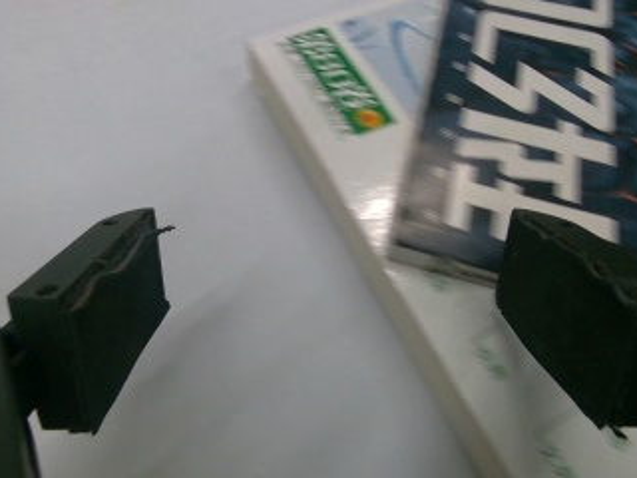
> Could you work out the distance between the white book at 361,170 and the dark magazine at 540,120 in cm? Roughly is fine.
6
> Is the white book at 361,170 more remote from the camera than the spot at 40,28? (yes/no)
No
> What's the distance to the dark magazine at 540,120 from the camera position in cm? Roughly is fine.
13
